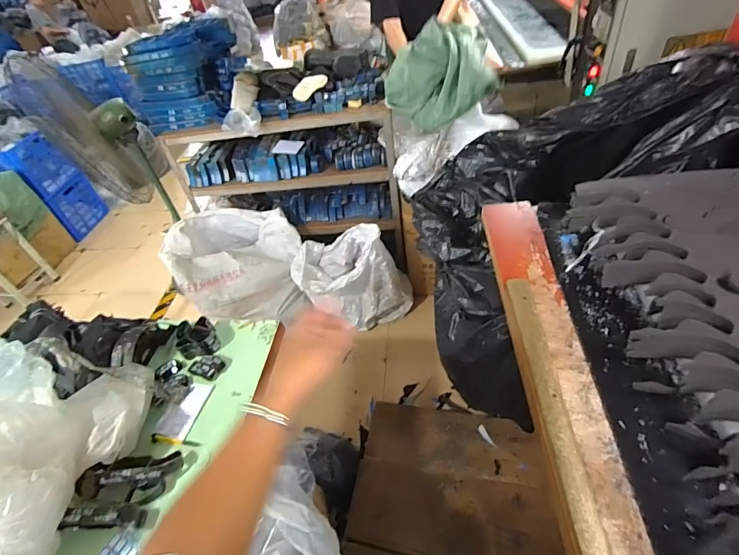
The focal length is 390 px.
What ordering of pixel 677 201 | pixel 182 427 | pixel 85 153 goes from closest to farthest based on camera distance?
pixel 677 201 → pixel 182 427 → pixel 85 153

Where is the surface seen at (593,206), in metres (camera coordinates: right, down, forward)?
(0.465, -0.149, 0.848)

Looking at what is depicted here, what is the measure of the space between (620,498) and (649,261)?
15.89 inches

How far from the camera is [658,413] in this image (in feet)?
1.998

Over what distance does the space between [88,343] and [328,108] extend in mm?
1264

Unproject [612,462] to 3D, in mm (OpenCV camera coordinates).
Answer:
(330, 252, 557)

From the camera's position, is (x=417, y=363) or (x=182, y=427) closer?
(x=182, y=427)

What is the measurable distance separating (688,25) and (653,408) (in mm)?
1213

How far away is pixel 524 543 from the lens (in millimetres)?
1213

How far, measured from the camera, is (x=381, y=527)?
129.8 centimetres

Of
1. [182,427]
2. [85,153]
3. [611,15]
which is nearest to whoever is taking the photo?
[182,427]

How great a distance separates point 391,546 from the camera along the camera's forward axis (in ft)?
4.161

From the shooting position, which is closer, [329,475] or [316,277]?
[329,475]

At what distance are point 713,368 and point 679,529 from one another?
21.3cm

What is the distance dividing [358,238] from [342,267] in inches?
9.00

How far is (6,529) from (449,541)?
114.8cm

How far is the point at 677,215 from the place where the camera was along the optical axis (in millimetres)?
770

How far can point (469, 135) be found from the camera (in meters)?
1.815

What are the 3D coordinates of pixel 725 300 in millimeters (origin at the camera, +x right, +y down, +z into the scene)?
(539, 35, 627)

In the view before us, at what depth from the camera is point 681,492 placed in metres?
0.531

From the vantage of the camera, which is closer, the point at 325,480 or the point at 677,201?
the point at 677,201

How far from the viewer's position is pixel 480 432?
1.492 metres

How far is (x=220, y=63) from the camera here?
1.774 meters
